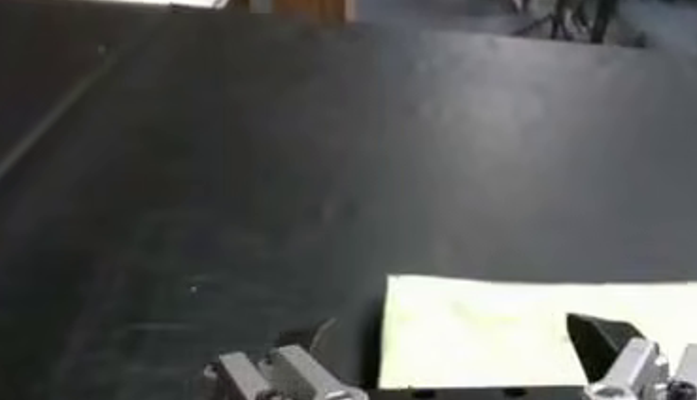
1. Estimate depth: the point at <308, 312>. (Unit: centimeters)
approximately 29.6 centimeters
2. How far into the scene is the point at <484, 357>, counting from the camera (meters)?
approximately 0.273 meters
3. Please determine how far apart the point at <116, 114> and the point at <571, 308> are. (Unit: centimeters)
approximately 32.1 centimeters
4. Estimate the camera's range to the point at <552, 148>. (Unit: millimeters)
approximately 428 millimeters
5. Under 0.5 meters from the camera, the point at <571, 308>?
yes
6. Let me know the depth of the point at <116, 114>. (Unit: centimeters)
approximately 43.8 centimeters
